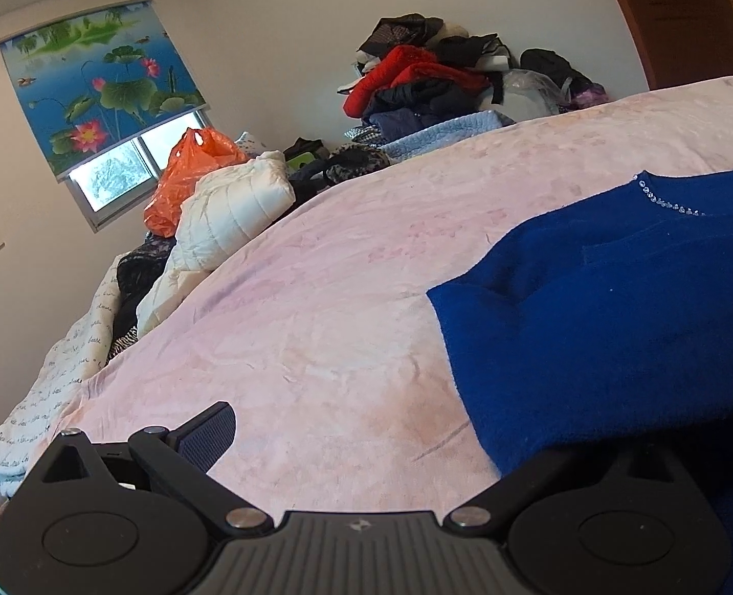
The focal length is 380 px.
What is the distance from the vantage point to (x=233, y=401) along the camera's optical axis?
25.9cm

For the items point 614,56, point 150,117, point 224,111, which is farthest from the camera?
point 224,111

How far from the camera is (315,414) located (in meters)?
0.209

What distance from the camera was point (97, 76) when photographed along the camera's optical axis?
1666 mm

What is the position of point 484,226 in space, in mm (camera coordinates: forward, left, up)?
(303, -98, 60)

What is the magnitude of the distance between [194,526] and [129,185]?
2.436 metres

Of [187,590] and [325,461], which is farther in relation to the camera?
[325,461]

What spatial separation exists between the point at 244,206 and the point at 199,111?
2.191 meters

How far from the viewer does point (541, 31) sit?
161.9 cm

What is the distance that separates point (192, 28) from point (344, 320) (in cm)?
321.2

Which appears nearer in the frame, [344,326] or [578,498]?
[578,498]

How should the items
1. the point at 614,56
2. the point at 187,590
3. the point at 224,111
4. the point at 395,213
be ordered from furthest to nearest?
the point at 224,111
the point at 614,56
the point at 395,213
the point at 187,590

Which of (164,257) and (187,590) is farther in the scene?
(164,257)

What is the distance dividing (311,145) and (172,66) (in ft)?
4.115

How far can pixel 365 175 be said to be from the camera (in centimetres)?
70.6

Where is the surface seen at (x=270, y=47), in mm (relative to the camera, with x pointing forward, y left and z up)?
(2361, 708, 1891)

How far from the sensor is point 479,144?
0.558m

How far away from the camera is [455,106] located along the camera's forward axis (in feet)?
4.933

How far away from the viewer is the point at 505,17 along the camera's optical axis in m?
1.659

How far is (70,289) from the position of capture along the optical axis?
5.245 ft

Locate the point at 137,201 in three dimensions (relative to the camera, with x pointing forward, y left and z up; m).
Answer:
(1.952, 1.376, 0.591)

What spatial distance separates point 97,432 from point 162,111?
8.224ft

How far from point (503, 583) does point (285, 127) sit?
3113 mm
